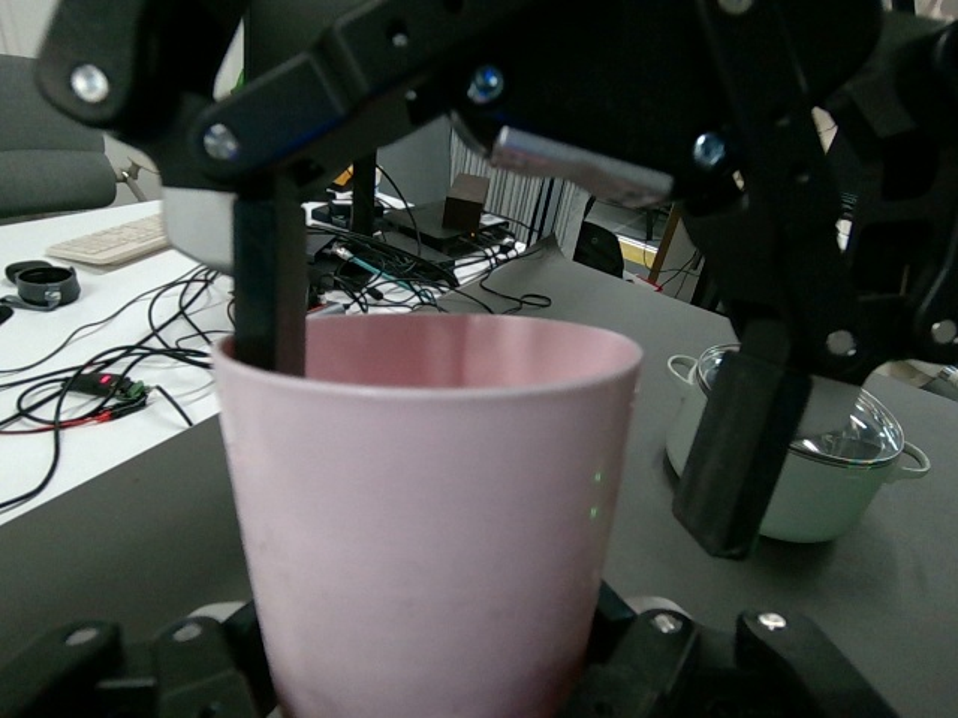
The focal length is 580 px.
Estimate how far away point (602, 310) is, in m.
1.138
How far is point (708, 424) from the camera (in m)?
0.137
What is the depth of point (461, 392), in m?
0.076
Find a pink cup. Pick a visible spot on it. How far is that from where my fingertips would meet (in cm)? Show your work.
Where the fingertips would meet: at (447, 584), depth ≈ 16.4 cm
Pink cup: at (427, 510), depth ≈ 7.7 cm
Forward = object depth − fingertip depth = 7.7 − 16.4 = -8.7 cm
Right of the fingertips ≈ 0.3 cm
Down from the fingertips ≈ -4.3 cm
Total distance = √(forward² + right² + down²) = √((-8.7)² + 0.3² + (-4.3)²) = 9.7 cm
